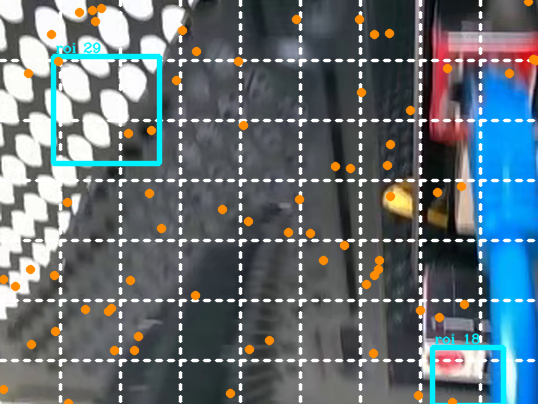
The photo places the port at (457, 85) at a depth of 10 centimeters.
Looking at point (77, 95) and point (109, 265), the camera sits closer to point (77, 95).
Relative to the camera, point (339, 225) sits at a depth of 14 centimeters.
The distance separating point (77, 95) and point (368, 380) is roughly 11 centimeters.
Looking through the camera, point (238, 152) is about 13 centimeters away.
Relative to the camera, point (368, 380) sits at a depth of 18 centimeters.
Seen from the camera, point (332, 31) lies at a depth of 11 centimeters.
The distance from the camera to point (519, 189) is 8 centimeters.
